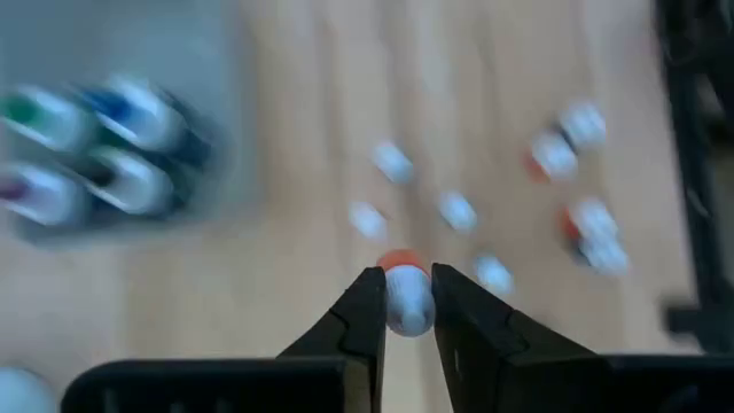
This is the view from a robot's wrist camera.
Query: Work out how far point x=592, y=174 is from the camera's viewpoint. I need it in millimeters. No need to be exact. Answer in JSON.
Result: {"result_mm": 243}
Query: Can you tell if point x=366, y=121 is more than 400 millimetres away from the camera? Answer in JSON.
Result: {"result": false}
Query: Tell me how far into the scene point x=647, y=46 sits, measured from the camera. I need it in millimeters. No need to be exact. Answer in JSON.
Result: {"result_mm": 239}
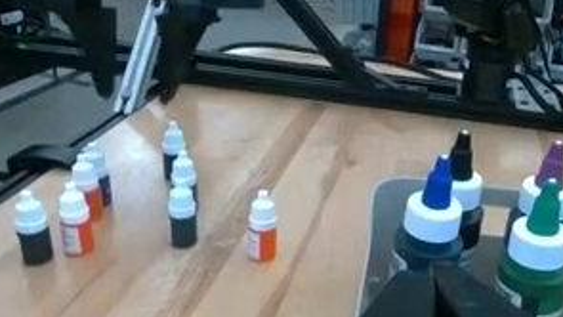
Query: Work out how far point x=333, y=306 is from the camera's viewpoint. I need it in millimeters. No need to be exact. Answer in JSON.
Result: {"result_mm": 379}
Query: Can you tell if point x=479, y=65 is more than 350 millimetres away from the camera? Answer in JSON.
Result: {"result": true}
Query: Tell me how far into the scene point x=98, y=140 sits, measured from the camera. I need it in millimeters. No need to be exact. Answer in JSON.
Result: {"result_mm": 600}
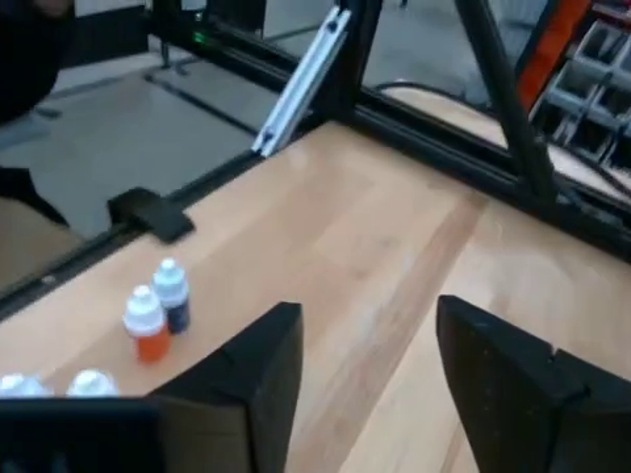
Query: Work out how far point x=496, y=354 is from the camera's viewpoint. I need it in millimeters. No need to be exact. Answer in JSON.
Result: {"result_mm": 72}
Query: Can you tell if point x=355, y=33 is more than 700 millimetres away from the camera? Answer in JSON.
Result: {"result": false}
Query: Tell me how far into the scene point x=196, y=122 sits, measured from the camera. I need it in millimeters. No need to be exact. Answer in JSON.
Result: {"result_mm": 1906}
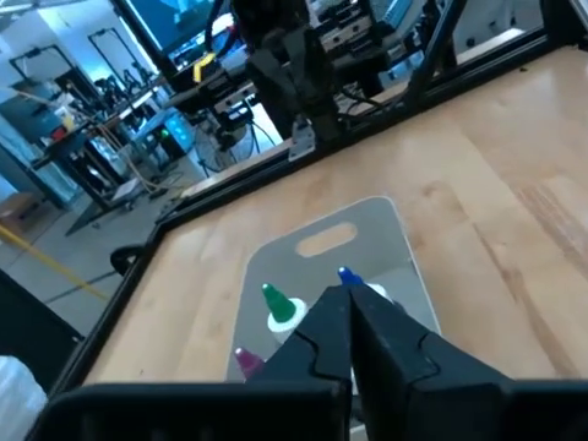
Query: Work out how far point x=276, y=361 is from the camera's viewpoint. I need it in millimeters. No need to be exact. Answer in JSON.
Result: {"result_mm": 65}
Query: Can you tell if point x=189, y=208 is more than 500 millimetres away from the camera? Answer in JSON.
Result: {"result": true}
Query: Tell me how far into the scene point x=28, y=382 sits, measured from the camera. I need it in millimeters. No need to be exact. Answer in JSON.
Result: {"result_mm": 1328}
